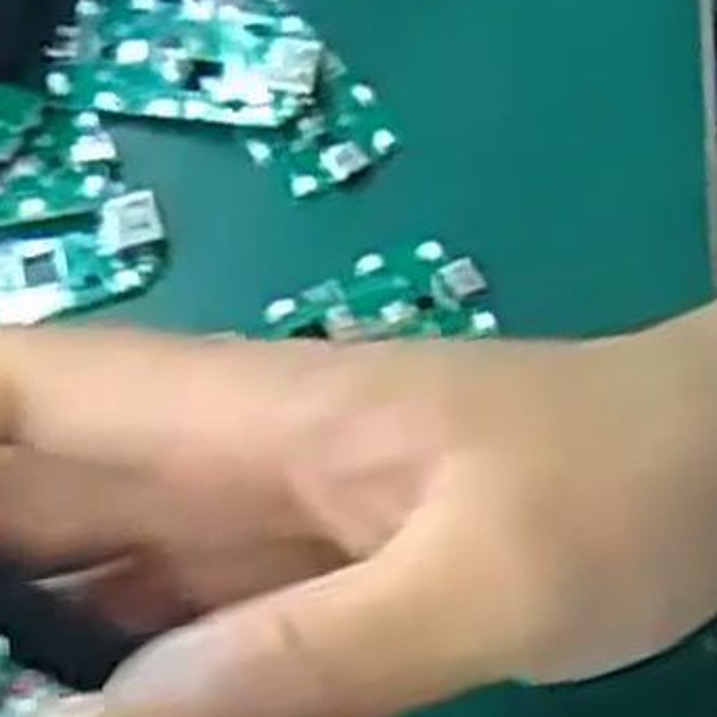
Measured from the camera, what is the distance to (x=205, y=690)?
0.676 ft

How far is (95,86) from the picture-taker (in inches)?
14.32

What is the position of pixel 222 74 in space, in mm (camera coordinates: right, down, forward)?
(-32, -66, 362)

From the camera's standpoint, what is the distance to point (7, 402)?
0.220m

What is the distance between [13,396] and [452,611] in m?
0.066

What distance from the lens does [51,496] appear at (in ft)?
0.752

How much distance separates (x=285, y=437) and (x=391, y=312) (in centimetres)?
11.7

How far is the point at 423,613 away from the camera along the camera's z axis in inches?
8.14

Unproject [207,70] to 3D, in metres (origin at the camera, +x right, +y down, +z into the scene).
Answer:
(-0.035, -0.067, 0.363)

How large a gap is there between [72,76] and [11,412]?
0.163 meters

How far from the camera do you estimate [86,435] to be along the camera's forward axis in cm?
22.2

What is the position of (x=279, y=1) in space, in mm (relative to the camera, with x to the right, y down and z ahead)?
(-19, -86, 374)

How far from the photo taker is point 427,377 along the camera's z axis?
0.727 feet

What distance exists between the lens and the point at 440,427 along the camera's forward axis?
8.50 inches

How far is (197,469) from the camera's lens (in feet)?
0.731
